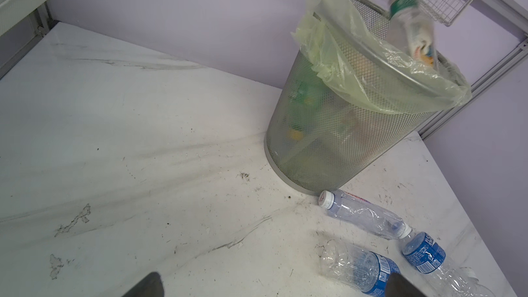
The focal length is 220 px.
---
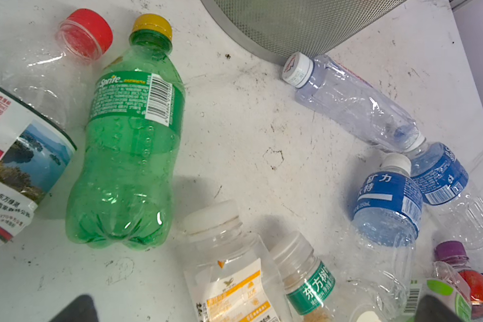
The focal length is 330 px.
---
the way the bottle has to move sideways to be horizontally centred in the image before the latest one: left.
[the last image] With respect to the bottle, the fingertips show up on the right side of the frame.
